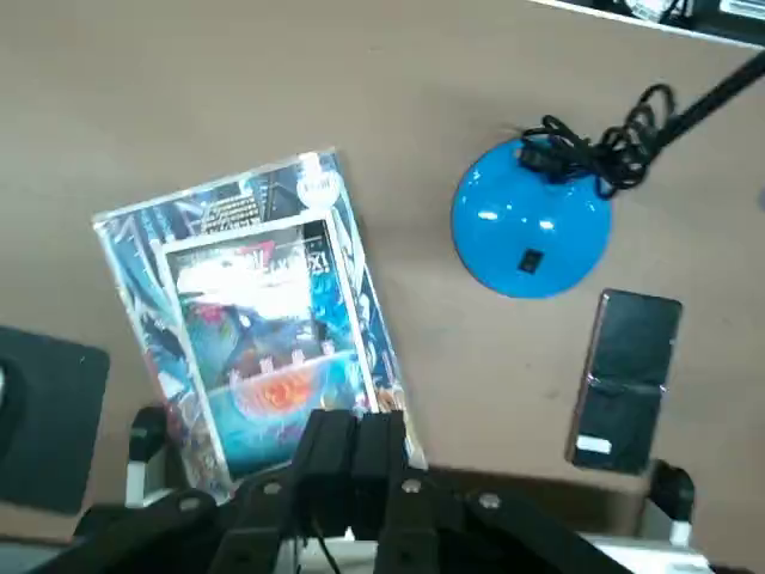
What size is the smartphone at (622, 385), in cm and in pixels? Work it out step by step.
True size ≈ 16.7 cm
Endpoints: (604, 469), (643, 294)
Size in pixels = √((643 − 604)² + (469 − 294)²) = 179 px
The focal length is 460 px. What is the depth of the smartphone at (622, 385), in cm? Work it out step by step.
Distance from the camera = focal length × true size / size in pixels = 460 × 16.7 / 179 = 42.9 cm
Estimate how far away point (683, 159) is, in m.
0.408
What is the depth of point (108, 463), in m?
0.424
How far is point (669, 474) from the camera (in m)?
0.422
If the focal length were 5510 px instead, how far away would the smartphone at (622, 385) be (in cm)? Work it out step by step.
Distance from the camera = focal length × true size / size in pixels = 5510 × 16.7 / 179 = 514.1 cm
